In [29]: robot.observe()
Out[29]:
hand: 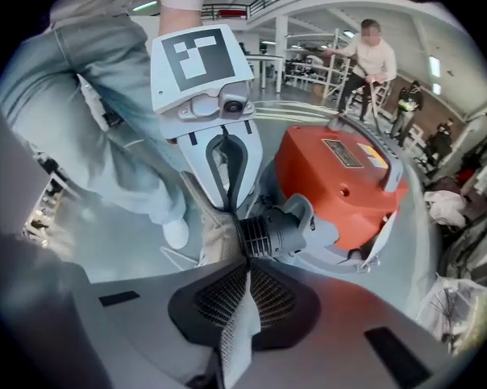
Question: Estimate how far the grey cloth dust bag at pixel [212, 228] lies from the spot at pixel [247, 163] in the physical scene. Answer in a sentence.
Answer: The distance of the spot at pixel [247, 163] from the grey cloth dust bag at pixel [212, 228] is about 9.0 cm.

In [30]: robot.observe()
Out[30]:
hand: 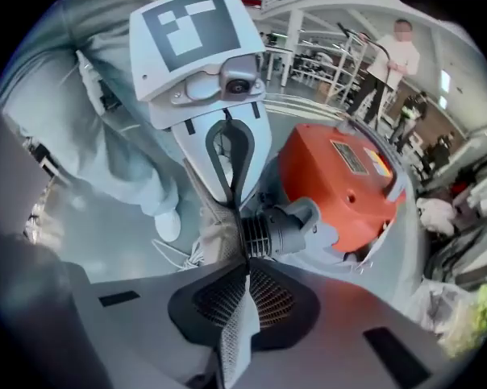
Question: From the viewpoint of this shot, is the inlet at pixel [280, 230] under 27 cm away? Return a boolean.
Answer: true

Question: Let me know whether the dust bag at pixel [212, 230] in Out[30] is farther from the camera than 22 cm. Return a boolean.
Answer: false

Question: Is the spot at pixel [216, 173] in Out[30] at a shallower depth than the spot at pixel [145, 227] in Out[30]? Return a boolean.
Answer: true

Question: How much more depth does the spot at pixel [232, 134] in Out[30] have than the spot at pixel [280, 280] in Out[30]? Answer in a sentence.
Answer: Compared with the spot at pixel [280, 280] in Out[30], the spot at pixel [232, 134] in Out[30] is farther from the lens by 6.6 cm.

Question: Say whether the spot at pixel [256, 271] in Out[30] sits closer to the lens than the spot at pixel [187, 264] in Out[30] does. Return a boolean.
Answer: true

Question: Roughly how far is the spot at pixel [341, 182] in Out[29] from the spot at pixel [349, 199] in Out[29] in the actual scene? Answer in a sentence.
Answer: The distance from the spot at pixel [341, 182] in Out[29] to the spot at pixel [349, 199] in Out[29] is 2.4 cm.

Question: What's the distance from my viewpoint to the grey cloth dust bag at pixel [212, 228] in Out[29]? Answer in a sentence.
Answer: The estimated depth of the grey cloth dust bag at pixel [212, 228] in Out[29] from the camera is 14.3 cm.

